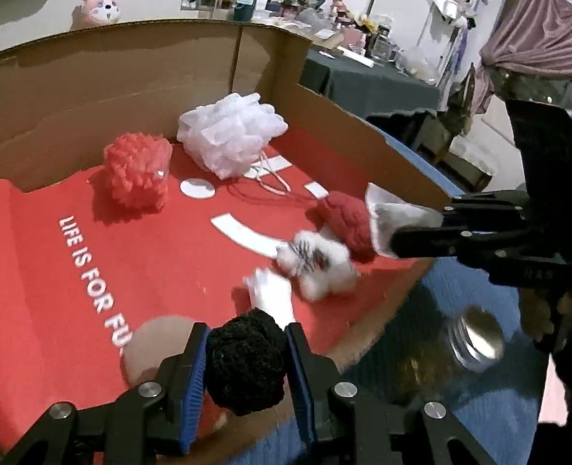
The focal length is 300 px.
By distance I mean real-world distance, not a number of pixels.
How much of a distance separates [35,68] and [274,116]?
21.6 centimetres

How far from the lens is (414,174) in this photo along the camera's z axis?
0.27 meters

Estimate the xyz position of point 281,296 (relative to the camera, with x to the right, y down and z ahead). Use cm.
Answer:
(-0.2, 3.9, 18.2)

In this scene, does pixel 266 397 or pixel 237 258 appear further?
pixel 237 258

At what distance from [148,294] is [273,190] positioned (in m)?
0.16

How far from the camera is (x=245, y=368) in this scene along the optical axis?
0.09 meters

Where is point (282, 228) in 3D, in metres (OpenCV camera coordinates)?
(-0.003, -0.003, 0.253)

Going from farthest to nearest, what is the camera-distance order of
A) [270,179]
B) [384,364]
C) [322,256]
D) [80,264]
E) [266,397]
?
[270,179] > [322,256] > [384,364] > [80,264] > [266,397]

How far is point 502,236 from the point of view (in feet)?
0.48

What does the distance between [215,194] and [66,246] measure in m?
0.14

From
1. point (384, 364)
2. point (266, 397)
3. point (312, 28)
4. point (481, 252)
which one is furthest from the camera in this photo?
point (312, 28)

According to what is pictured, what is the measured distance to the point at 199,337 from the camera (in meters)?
0.10

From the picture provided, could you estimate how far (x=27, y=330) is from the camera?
114 mm

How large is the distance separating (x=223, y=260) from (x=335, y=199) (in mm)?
114

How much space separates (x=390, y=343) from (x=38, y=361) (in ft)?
0.77

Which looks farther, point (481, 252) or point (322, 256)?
point (322, 256)

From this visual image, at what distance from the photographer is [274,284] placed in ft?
0.60

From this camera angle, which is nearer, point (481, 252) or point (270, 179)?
point (481, 252)

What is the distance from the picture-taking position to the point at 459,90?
6.164ft

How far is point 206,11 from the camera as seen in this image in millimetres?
960

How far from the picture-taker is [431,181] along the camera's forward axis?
25.8cm

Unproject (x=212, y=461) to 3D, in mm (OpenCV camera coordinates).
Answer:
(-26, 91, 92)

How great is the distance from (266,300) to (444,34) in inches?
85.75
